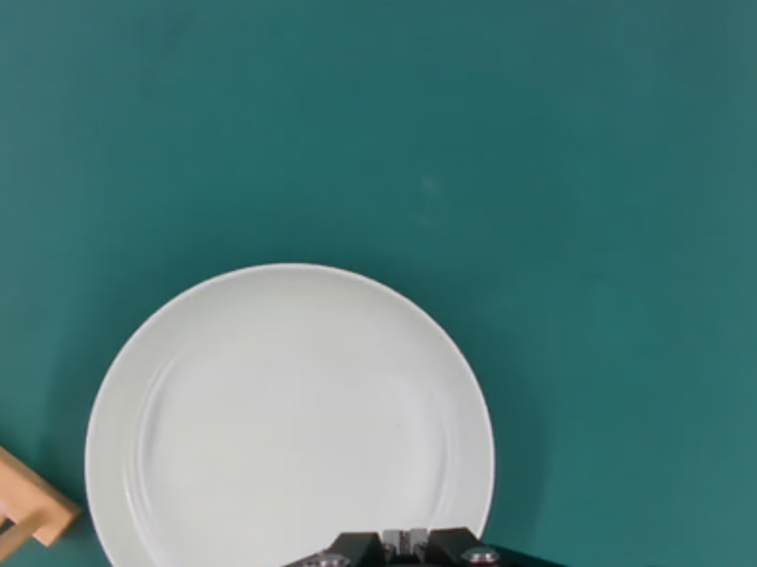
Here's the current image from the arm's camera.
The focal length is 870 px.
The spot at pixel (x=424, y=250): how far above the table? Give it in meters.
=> 0.000 m
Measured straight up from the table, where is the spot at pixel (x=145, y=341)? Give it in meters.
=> 0.024 m
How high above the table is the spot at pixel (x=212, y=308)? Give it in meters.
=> 0.018 m
